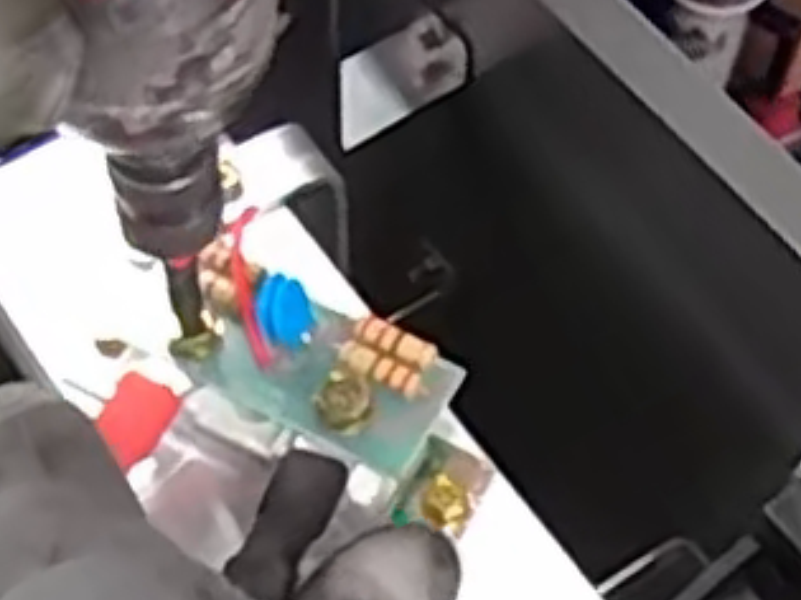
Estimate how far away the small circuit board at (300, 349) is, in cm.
29.2
